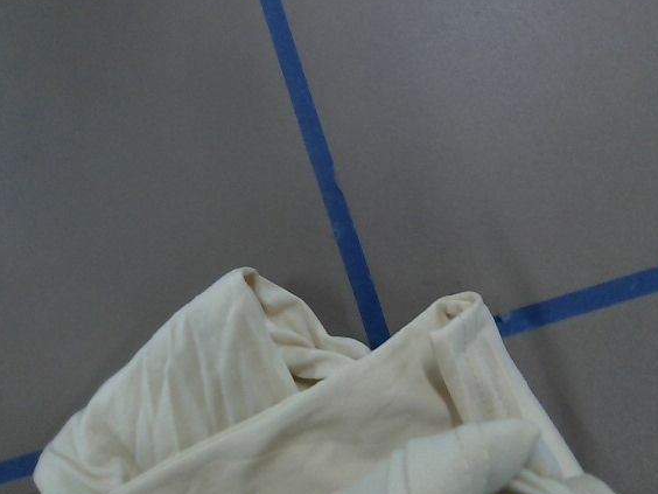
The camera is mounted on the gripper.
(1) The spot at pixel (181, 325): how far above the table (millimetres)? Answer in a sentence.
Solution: Its height is 18 mm.
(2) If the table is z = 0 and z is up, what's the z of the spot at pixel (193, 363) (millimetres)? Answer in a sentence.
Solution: Its height is 15 mm.
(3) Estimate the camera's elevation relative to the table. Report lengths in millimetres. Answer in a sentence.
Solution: It's 244 mm up.
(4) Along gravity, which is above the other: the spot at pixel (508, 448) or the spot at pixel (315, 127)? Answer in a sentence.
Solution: The spot at pixel (508, 448) is higher.
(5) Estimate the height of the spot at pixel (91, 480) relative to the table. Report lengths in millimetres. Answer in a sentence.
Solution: It's 16 mm up.
